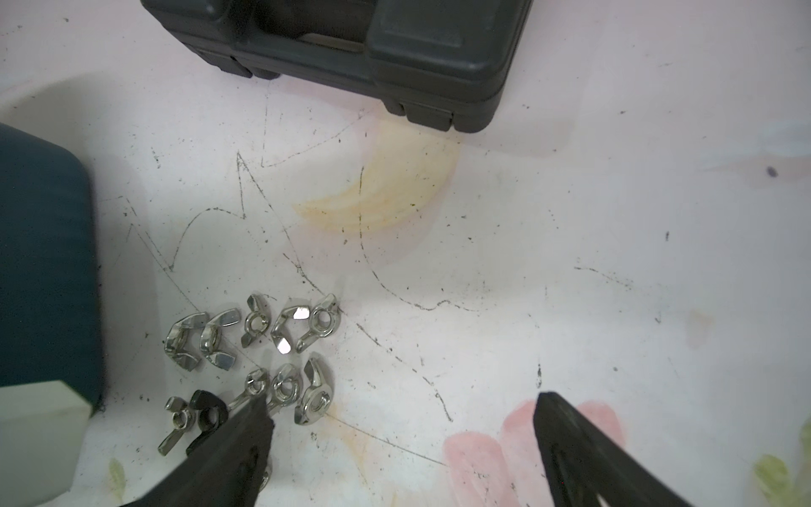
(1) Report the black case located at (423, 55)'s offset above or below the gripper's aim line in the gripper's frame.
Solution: Go 10.4 centimetres up.
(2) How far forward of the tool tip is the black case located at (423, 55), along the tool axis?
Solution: Looks like 9.4 centimetres.
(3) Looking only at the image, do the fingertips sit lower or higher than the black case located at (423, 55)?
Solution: In the image, the fingertips appear lower than the black case located at (423, 55).
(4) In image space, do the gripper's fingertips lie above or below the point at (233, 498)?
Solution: In the 2D image, the gripper's fingertips are above the point at (233, 498).
